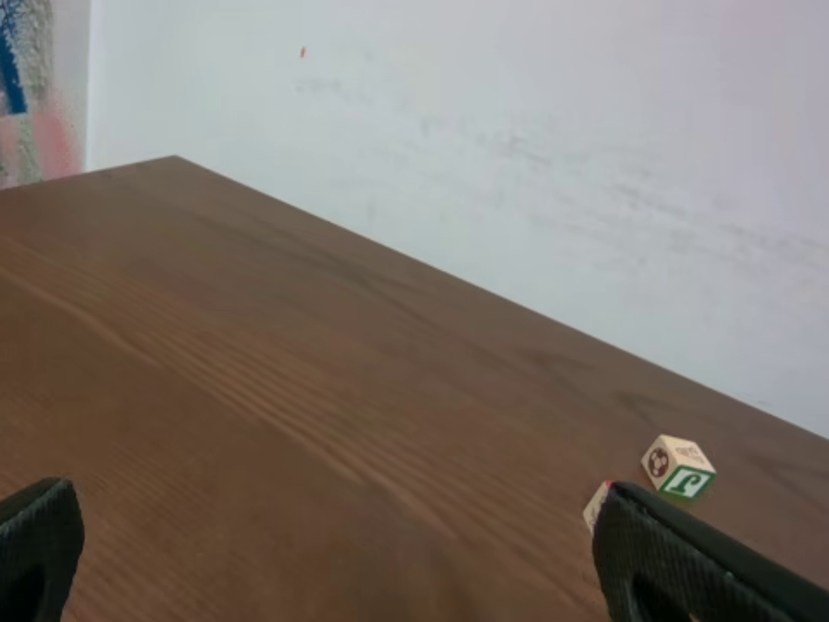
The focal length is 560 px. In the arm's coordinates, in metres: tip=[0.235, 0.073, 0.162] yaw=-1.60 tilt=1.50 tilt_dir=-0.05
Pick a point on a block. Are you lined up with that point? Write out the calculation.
Block: at (677, 465)
Going straight down, the gripper lands: below the image
Error right in the image ≈ 0.283 m
Error up in the image ≈ 0.215 m
Image right, in the arm's axes = (cos(yaw), sin(yaw)) = (cos(-1.60), sin(-1.60)) = (-0.029, -1.000)
Image up, in the arm's axes = (-sin(yaw), cos(yaw)) = (1.000, -0.029)
Move = error right × image right + error up × image up = 0.283 × (-0.029, -1.000) + 0.215 × (1.000, -0.029) = (0.207, -0.289) m
New position = tip + move = (0.235, 0.073) + (0.207, -0.289) = (0.442, -0.216) m
Distance to move = √(0.207² + (-0.289)²) = 0.355 m
Lined up (within 0.02 m)? 0.355 ≥ 0.02, so no
